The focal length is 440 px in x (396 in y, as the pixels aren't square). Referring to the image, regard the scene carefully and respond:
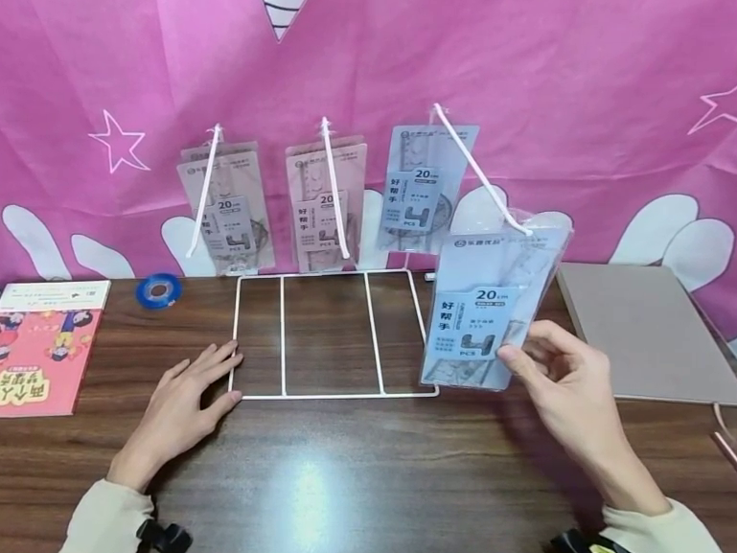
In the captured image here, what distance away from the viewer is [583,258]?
2.299ft

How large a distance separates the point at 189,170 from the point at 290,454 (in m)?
0.366

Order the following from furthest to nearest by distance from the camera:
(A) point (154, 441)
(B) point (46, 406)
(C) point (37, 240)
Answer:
(C) point (37, 240) > (B) point (46, 406) > (A) point (154, 441)

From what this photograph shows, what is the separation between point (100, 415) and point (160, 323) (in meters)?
0.155

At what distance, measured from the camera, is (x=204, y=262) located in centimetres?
62.1

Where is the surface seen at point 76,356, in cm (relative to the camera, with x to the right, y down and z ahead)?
(-39.2, 12.2, 53.4)

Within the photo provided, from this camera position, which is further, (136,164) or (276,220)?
(276,220)

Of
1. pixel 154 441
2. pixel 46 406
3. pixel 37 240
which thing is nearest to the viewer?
pixel 154 441

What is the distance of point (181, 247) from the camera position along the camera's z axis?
1.931 feet

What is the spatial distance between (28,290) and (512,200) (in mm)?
704

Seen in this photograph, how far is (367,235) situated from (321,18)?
31.2 centimetres

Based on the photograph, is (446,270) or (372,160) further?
(372,160)

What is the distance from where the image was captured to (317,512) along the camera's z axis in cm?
46.2

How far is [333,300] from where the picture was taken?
2.105ft

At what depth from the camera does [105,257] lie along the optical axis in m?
0.579

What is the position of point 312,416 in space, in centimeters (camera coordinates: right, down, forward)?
(-6.7, 18.6, 53.2)

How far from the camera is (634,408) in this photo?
1.964 feet

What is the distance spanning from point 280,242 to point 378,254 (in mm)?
143

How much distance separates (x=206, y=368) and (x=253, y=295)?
0.524 ft

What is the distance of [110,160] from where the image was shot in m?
0.437

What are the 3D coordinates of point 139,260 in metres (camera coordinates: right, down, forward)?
(-0.337, -0.026, 0.603)

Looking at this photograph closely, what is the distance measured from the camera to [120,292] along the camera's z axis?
2.009 ft

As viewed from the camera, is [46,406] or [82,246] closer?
[46,406]
